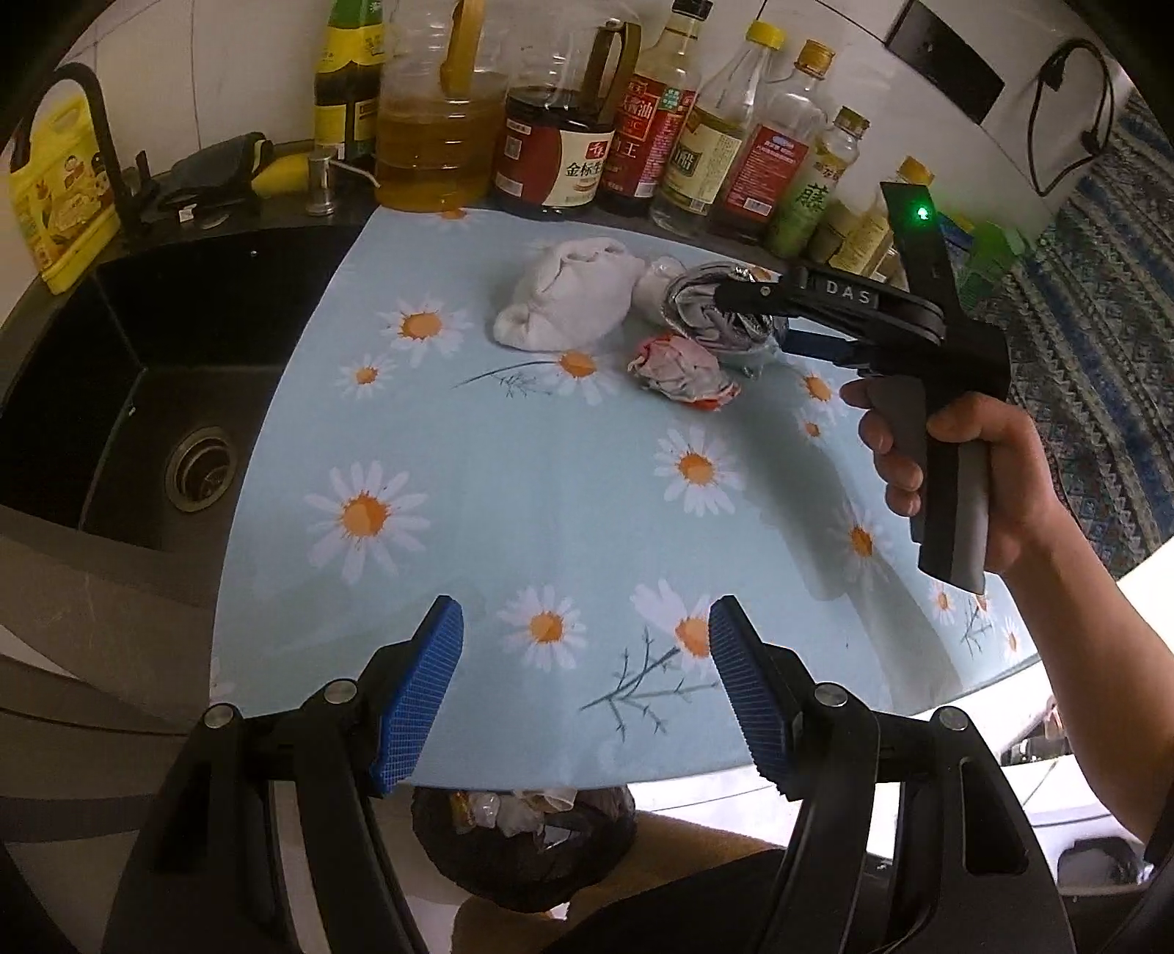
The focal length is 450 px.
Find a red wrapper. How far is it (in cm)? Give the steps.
Pixel: (682, 368)
Edges: (638, 350), (734, 395)
Size in pixels = sqrt((734 - 638)^2 + (395 - 350)^2) = 106 px
True size: about 6.4 cm
Distance from the camera = focal length * true size / size in pixels = 450 * 6.4 / 106 = 27.2 cm
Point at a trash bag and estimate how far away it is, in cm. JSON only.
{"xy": [524, 843], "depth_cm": 46.3}
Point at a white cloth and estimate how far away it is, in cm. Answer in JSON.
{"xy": [566, 301], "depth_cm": 24.9}
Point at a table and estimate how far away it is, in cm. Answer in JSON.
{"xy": [513, 477], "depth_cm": 23.0}
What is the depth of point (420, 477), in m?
0.22
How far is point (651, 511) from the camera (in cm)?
24.0
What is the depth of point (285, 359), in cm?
42.2
